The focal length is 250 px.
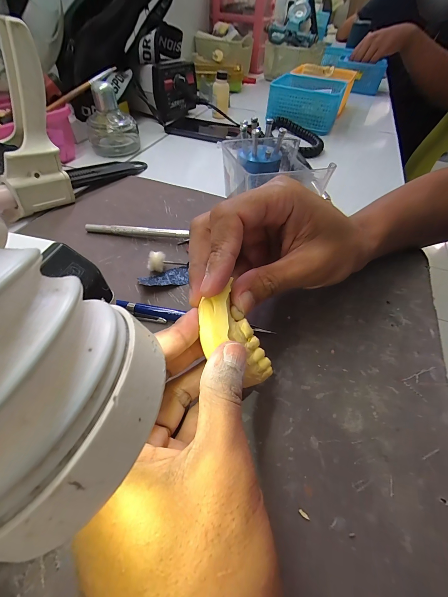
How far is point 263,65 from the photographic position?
32.77 inches

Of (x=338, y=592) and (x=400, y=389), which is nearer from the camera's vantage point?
(x=338, y=592)

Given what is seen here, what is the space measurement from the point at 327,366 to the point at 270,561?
12.6 centimetres

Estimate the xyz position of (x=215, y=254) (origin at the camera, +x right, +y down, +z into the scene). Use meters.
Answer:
(-0.004, -0.023, 0.130)

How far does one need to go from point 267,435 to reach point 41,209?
313 millimetres

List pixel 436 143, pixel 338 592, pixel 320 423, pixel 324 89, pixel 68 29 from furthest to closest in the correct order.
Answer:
pixel 436 143 > pixel 324 89 > pixel 68 29 > pixel 320 423 > pixel 338 592

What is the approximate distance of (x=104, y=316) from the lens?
67 mm

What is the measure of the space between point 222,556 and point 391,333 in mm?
193

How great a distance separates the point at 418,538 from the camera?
0.413 ft

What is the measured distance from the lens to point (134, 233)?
10.27 inches

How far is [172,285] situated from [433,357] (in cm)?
21.0

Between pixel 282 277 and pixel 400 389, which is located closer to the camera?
pixel 282 277

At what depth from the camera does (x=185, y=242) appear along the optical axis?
26.1 cm

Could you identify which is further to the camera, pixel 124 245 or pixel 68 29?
pixel 68 29

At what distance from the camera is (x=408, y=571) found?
11.8 centimetres

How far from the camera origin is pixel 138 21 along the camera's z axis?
17.89 inches

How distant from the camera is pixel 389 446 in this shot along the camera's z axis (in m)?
0.150

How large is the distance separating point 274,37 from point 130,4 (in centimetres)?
45.0

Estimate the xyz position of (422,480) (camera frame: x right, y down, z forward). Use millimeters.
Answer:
(109, 100, 140)

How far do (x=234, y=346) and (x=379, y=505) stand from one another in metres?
0.114

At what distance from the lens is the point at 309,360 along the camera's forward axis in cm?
18.4

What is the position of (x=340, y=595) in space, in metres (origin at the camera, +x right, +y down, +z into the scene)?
(0.051, 0.130, 0.112)

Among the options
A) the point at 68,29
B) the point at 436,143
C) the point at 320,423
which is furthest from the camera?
the point at 436,143
